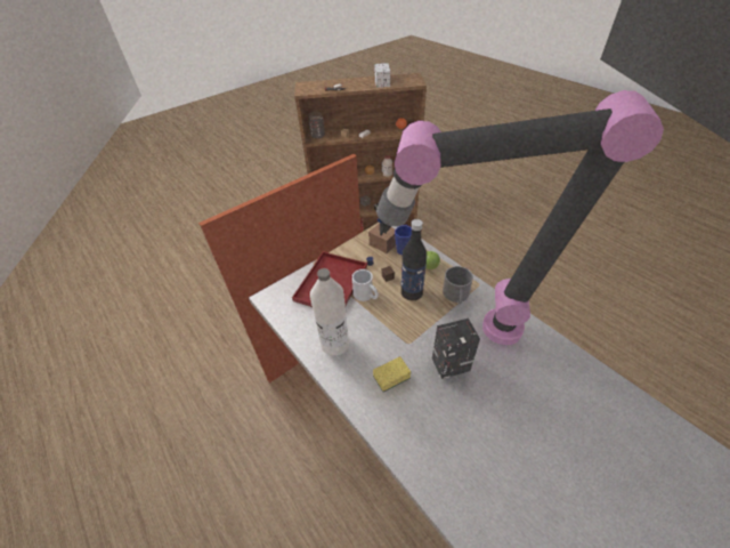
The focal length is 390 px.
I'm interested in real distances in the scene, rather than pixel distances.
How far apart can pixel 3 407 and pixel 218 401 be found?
1.151 metres

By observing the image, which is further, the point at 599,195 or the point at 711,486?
the point at 711,486

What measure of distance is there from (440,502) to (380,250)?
855 mm

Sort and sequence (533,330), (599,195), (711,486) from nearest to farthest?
(599,195) < (711,486) < (533,330)

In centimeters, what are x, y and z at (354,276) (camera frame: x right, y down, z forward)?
(-3.6, 0.9, 129.1)

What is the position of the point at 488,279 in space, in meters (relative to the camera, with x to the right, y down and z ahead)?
(0.820, 0.034, 2.586)

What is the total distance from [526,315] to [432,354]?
280 mm

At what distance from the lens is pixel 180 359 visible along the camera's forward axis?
2.246 m

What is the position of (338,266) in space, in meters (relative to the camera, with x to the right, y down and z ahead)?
(-0.098, -0.027, 1.426)

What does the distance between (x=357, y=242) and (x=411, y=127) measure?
0.741 metres

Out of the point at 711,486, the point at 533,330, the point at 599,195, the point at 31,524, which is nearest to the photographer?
the point at 599,195

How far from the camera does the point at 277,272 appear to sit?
1.692 metres

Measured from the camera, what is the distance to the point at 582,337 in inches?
88.41

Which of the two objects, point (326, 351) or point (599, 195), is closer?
point (599, 195)

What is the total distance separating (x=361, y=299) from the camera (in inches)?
51.47

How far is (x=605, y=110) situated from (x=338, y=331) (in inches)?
30.91

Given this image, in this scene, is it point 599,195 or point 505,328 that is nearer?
point 599,195

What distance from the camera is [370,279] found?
4.288 feet

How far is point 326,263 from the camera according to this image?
1441mm

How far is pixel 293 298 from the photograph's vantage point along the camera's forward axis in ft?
4.285

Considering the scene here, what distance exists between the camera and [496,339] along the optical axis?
3.814 ft

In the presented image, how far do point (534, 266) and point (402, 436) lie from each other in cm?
54.2

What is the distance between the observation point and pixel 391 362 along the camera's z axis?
3.621 ft
